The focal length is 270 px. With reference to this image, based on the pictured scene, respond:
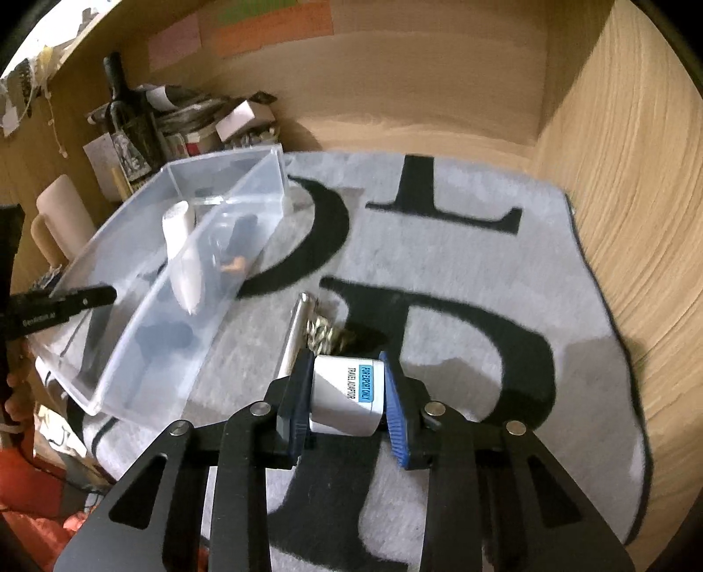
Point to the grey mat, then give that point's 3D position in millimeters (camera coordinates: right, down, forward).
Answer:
[440, 264], at (79, -23, 214)

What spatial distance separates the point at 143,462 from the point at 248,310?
0.156 metres

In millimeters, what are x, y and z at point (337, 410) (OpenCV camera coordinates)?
(-3, 47, 100)

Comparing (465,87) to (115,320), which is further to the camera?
(465,87)

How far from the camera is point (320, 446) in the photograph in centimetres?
13.2

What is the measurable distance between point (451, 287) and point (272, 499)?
188 millimetres

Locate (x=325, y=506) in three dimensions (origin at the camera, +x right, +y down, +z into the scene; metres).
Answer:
(-0.010, 0.111, 0.108)

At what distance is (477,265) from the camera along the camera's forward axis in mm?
211

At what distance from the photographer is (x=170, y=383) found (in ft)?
0.447

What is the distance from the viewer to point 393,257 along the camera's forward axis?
22.4 centimetres

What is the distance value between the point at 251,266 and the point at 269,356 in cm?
9.4

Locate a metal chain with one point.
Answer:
(327, 337)

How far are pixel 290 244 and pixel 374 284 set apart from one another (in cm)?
9.1

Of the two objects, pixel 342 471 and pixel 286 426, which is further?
pixel 342 471

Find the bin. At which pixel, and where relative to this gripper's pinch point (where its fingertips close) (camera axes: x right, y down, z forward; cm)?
[145,352], offset (-10.7, -0.4, -1.6)

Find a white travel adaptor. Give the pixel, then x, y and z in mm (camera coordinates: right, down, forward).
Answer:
(347, 396), at (1, 41, 101)

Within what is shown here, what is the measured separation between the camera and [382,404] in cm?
9.9

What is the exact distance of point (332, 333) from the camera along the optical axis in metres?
0.152

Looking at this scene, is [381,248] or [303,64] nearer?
[381,248]

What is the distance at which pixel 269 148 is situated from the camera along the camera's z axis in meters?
0.227

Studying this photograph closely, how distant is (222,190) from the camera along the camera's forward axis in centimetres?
27.6

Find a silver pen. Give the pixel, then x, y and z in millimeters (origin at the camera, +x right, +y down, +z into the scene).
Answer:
(297, 335), at (-30, 27, 168)
